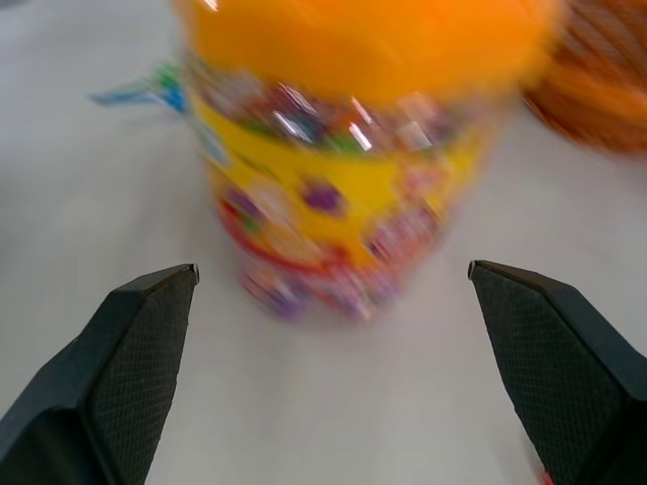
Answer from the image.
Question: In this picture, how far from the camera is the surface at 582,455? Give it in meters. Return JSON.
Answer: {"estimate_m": 0.063}

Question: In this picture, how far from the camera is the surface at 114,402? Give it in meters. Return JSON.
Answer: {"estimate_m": 0.061}

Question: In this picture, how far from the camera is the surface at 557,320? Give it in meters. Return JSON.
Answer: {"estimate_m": 0.069}

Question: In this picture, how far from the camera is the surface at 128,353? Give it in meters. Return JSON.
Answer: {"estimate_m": 0.066}

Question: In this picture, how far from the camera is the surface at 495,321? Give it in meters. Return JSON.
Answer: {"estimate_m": 0.092}

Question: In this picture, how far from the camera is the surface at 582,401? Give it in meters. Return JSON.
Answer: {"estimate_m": 0.063}

